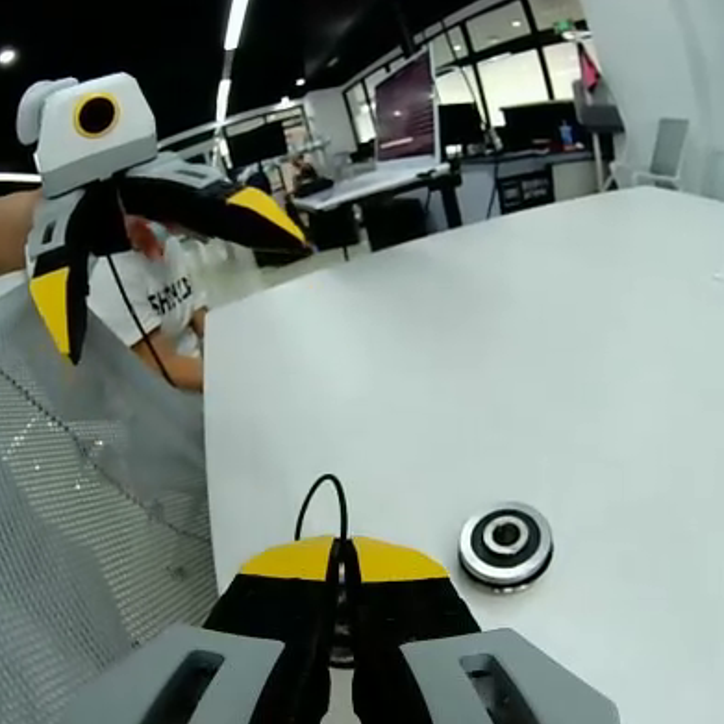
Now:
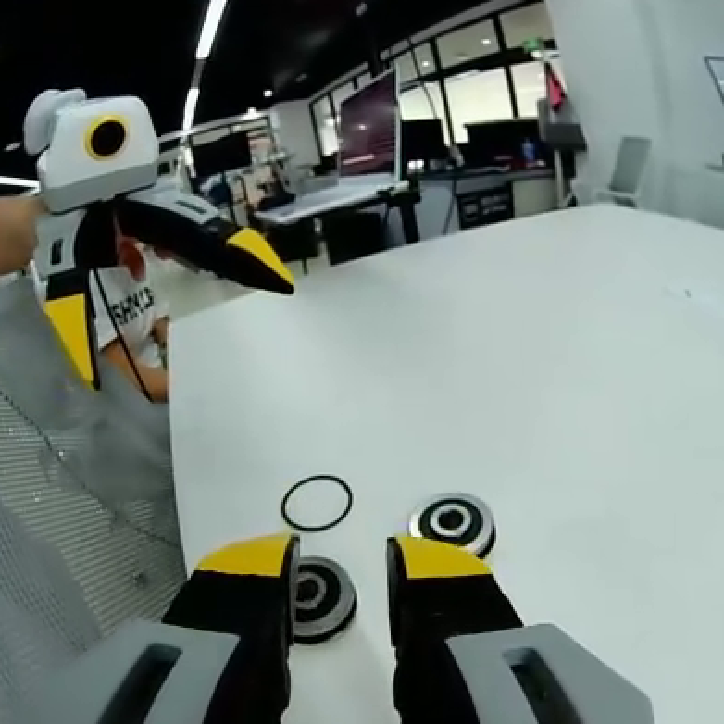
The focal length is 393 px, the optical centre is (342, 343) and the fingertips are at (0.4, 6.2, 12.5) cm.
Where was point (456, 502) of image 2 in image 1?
[512, 514]
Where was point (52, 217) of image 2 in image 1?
[50, 201]
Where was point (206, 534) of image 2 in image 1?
[241, 537]
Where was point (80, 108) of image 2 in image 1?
[68, 90]
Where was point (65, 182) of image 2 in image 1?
[59, 164]
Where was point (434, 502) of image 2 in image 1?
[488, 514]
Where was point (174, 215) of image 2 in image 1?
[173, 184]
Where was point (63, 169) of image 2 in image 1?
[55, 151]
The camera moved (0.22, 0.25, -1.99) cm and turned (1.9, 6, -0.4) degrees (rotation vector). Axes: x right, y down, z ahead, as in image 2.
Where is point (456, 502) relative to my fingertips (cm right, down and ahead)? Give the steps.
In image 1: (512, 514)
Lens distortion: too large to triangulate
Estimated depth ≈ 17.9 cm
Right of the camera ≈ 5.7 cm
Down from the camera ≈ 7.9 cm
From the fingertips = (right, down, depth) - fingertips = (5.7, 7.9, 17.9) - (0.4, 6.2, 12.5) = (5.3, 1.7, 5.4) cm
If I closed now, would that point be between the fingertips? no
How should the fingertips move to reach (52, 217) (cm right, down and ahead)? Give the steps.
In image 1: (50, 201)
Lens distortion: too large to triangulate
Estimated depth ≈ 18.3 cm
Right of the camera ≈ -17.7 cm
Down from the camera ≈ -7.7 cm
From the fingertips = (right, down, depth) - fingertips = (-17.7, -7.7, 18.3) - (0.4, 6.2, 12.5) = (-18.1, -13.9, 5.8) cm
If I closed now, would that point be between the fingertips? no
